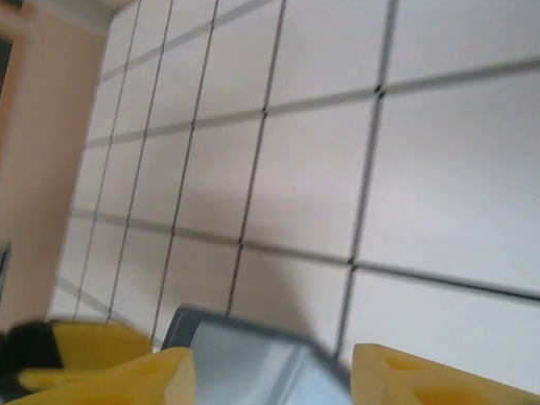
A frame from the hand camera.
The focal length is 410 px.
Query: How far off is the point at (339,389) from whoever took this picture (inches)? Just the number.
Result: 8.6
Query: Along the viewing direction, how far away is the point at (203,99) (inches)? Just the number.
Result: 15.0
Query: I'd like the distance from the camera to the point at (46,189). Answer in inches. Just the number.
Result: 24.4
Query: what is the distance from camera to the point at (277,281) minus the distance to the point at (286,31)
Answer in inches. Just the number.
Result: -1.7
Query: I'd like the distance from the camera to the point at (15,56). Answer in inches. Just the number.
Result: 23.5
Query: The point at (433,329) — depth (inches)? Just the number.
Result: 7.5
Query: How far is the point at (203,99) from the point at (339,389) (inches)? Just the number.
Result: 10.8
